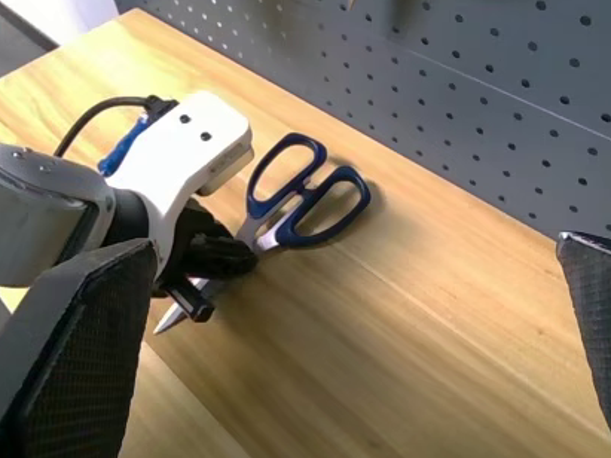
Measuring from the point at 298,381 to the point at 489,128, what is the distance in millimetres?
217

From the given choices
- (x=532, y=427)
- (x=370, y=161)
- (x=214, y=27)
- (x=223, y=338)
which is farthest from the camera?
(x=214, y=27)

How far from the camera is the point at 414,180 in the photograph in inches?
17.47

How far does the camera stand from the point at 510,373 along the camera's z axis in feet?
1.14

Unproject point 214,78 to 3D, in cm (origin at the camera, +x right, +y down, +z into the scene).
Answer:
(-8.7, -14.5, 55.5)

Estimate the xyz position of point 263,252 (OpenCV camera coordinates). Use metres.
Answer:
(-0.031, 0.016, 0.429)

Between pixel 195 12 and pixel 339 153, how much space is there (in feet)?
0.87

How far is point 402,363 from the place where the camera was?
36.0 cm

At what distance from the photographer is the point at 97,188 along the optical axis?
282mm

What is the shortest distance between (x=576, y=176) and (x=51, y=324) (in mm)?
377

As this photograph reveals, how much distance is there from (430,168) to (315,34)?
147 mm

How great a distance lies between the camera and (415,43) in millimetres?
404

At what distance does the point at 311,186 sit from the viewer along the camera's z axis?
0.46 meters

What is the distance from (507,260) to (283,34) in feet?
0.92

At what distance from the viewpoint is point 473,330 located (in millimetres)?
367

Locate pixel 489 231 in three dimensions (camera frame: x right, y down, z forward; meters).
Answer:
(0.128, 0.001, 0.407)

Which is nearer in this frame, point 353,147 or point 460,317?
point 460,317

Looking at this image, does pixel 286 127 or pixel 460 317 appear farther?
pixel 286 127

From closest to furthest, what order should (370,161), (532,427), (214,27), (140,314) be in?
1. (140,314)
2. (532,427)
3. (370,161)
4. (214,27)

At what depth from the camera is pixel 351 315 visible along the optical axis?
38.6cm

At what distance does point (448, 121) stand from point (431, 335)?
0.541ft

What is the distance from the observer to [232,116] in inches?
12.87

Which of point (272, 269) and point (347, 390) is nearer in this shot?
point (347, 390)
